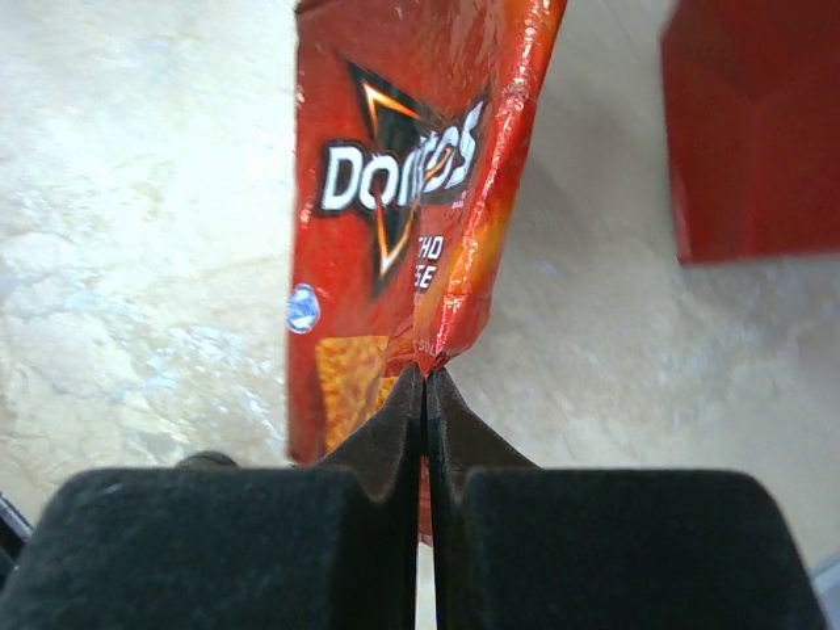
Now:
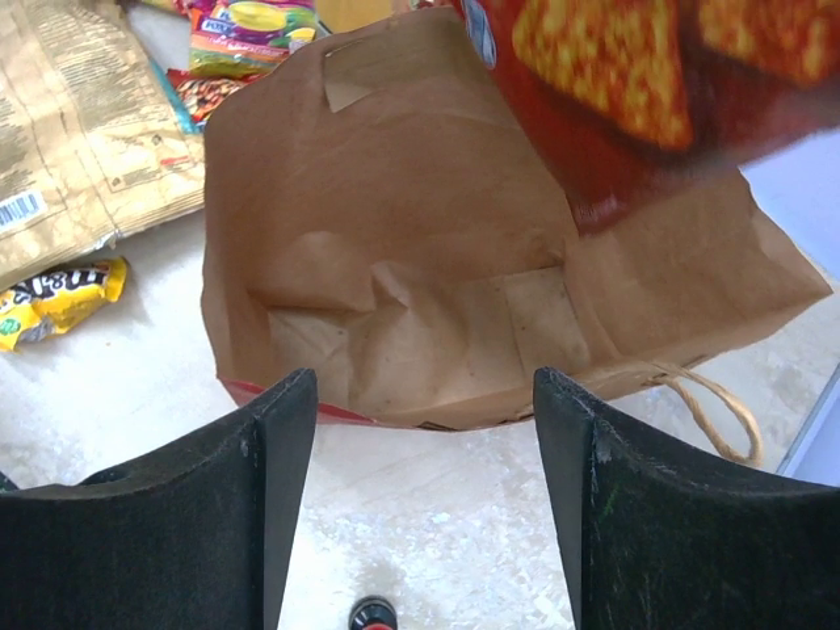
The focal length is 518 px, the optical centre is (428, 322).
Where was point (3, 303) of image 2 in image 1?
out of view
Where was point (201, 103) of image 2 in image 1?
out of view
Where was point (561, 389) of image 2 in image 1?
on the gripper
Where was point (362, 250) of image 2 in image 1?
out of view
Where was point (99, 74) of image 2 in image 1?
out of view
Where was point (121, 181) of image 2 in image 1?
out of view
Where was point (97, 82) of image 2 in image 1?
out of view
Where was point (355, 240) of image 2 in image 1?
out of view
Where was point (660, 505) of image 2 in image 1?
on the gripper
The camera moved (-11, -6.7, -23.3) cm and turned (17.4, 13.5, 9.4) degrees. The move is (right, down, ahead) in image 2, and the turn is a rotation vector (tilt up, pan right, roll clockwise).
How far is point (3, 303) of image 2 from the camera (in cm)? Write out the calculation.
Match in image 1: out of view, so can't triangulate
Depth by eye ≈ 41.3 cm
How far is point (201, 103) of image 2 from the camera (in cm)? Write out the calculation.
Match in image 1: out of view, so can't triangulate
Depth by eye ≈ 47.3 cm
